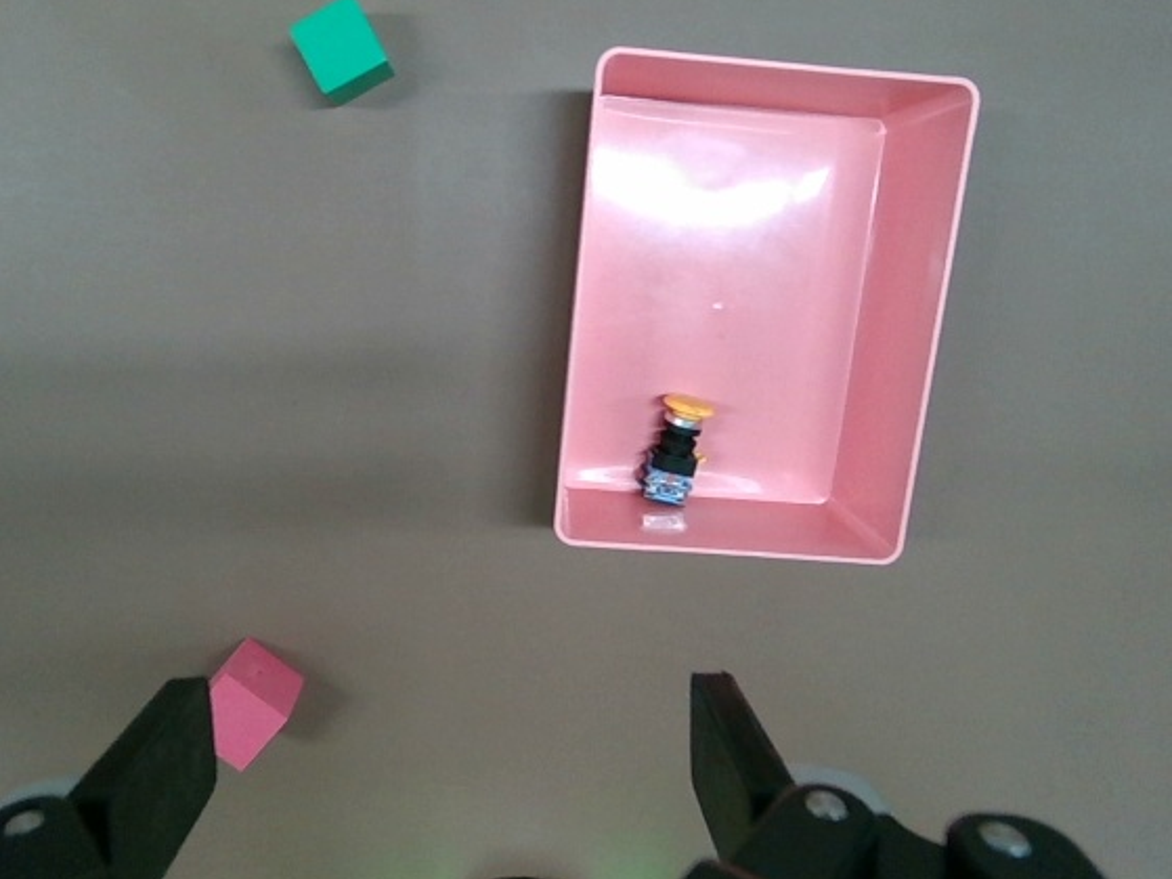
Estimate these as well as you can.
### Give your best guess for how wide the green cube at <336, 40> is. Answer in mm.
50

### How wide is the pink tray from the gripper's point of view (mm)?
249

### Which is farther away in this picture, the red foam cube at <256, 691> or the green cube at <336, 40>?
red foam cube

### How distant is the red foam cube at <256, 691> from the pink tray at <774, 204> (mm)?
540

